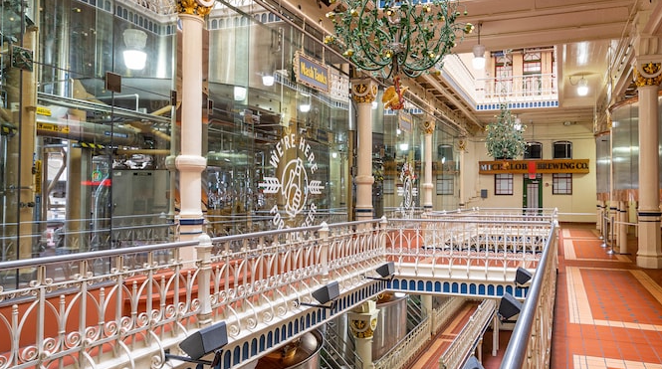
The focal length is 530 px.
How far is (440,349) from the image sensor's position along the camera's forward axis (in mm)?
15469

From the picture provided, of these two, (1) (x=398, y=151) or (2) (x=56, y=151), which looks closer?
(2) (x=56, y=151)

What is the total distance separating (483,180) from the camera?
94.8 feet

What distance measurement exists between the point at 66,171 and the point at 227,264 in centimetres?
186

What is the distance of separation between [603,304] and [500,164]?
21.8 m

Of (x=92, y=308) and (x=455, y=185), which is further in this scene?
(x=455, y=185)

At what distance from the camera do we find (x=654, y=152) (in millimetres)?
9725

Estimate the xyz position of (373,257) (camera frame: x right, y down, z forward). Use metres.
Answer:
(0.74, 1.22, 9.11)

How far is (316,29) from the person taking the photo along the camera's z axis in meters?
9.38

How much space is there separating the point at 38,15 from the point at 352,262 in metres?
5.21

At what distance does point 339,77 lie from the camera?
10940mm

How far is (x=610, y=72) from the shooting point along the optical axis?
15449 millimetres

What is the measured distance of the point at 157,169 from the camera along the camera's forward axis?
623 cm

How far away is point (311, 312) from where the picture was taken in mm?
6698

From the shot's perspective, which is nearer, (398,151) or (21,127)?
(21,127)

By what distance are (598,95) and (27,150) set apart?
20.7m

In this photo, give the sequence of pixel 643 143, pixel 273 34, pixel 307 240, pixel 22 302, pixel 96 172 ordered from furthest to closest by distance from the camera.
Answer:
1. pixel 643 143
2. pixel 273 34
3. pixel 307 240
4. pixel 96 172
5. pixel 22 302

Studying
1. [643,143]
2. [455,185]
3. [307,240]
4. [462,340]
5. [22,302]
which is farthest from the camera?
[455,185]

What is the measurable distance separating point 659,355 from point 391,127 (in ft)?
33.8

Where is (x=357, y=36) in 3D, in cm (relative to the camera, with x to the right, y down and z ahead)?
(26, -143, 497)

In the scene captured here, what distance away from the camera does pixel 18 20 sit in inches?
189

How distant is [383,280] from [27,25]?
253 inches

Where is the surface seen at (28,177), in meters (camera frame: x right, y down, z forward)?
(-2.78, -0.07, 4.96)
